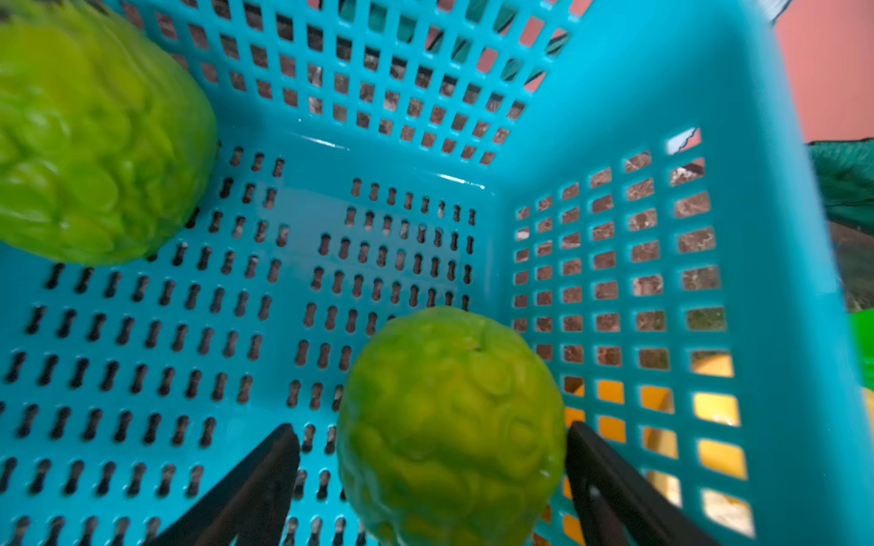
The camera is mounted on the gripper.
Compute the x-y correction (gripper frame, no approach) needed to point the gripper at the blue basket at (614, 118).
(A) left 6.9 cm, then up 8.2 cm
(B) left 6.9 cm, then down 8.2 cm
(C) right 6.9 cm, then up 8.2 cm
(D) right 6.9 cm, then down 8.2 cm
C
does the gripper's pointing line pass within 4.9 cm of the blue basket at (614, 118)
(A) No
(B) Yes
A
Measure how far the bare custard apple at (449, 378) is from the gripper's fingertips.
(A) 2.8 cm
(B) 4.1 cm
A
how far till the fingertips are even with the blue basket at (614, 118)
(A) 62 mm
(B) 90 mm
A
